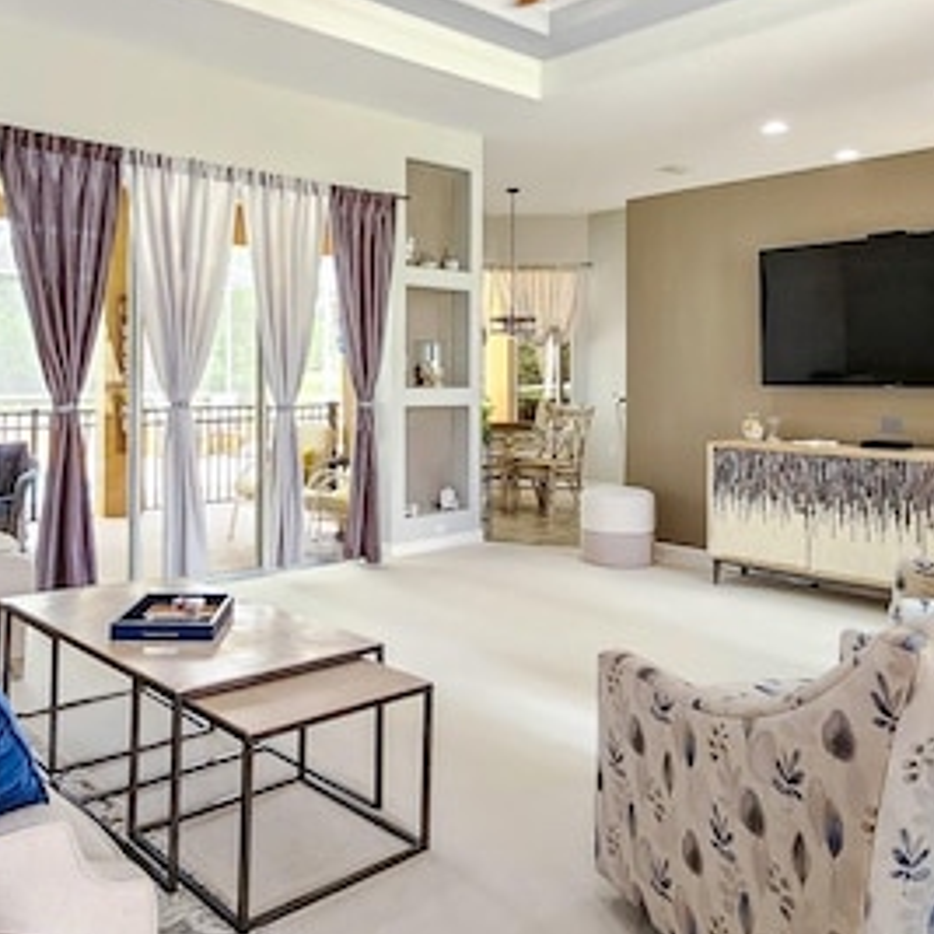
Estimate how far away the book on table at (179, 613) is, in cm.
258.4
